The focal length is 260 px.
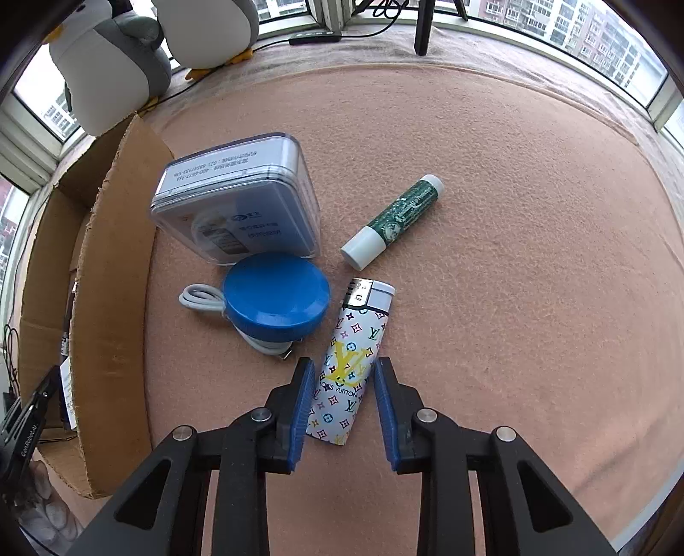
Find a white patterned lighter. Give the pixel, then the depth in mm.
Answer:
(346, 364), 116 mm

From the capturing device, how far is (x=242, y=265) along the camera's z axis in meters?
0.121

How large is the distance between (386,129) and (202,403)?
0.722 feet

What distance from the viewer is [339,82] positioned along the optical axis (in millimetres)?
186

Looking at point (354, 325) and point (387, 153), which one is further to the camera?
point (387, 153)

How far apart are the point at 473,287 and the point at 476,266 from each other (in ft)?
0.042

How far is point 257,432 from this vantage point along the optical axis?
0.069 meters

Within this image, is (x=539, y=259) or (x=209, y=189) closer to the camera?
(x=209, y=189)

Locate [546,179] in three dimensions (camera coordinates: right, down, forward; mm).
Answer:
(158, -91, 145)

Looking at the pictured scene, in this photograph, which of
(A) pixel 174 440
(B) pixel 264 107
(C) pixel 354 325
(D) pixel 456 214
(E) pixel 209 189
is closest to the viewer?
(A) pixel 174 440

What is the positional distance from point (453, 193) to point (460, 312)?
0.076 m

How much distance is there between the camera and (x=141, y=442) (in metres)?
0.111

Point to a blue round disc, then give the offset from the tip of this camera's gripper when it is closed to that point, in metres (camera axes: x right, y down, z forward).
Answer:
(275, 294), offset (-0.031, -0.037, -0.015)

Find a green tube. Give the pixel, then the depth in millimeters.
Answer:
(393,220), 129 millimeters

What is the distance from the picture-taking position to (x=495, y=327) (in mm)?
126

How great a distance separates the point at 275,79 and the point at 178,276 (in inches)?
8.66

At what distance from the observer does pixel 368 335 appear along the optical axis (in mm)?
119

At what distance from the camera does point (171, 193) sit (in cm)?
8.4

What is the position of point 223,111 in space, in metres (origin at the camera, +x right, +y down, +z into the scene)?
(-0.117, -0.180, 0.191)

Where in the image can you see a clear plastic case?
(240, 200)

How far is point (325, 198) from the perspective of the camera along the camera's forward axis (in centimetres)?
15.3
